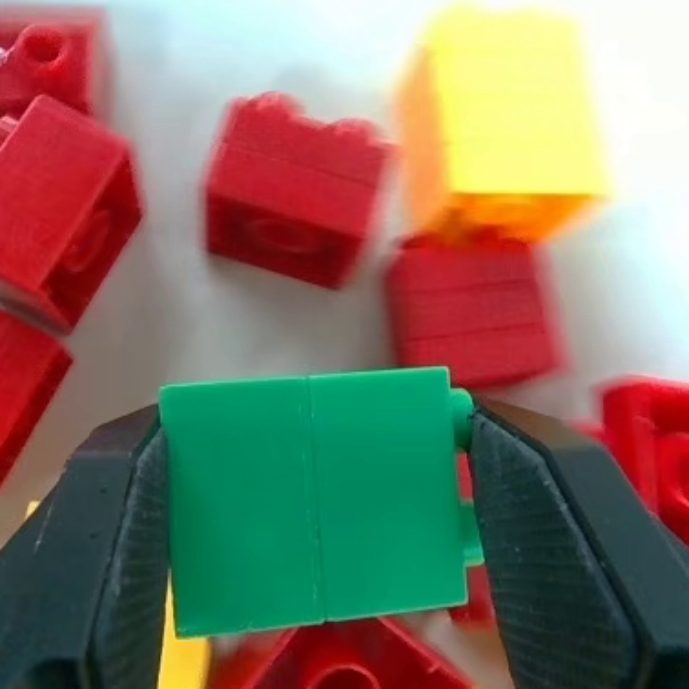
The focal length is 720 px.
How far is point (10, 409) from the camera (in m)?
0.125
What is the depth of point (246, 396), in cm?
9.4
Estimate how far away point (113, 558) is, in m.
0.065
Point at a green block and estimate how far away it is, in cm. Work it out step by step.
Position in the image: (314, 498)
Edge pixels: (313, 375), (331, 620)
Size in the image = √((331 − 313)² + (620 − 375)²) = 246 px
Actual size ≈ 3.2 cm
Distance = focal length × actual size / size in the image = 720 × 3.2 / 246 = 9.4 cm
